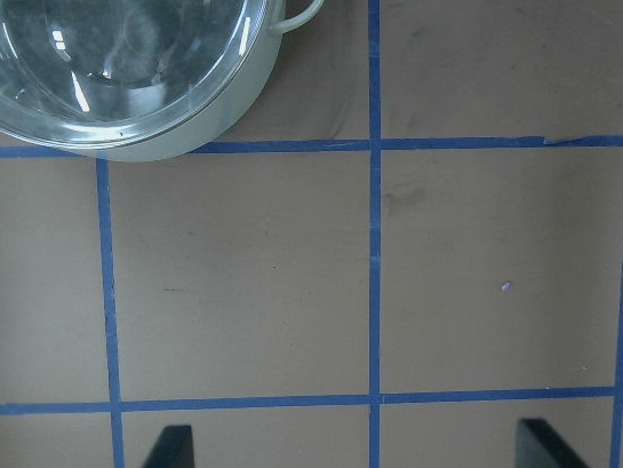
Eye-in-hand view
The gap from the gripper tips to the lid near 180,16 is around 357 millimetres.
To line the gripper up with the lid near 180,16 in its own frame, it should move 115 millimetres left and 205 millimetres up.
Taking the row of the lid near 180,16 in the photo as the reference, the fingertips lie below it.
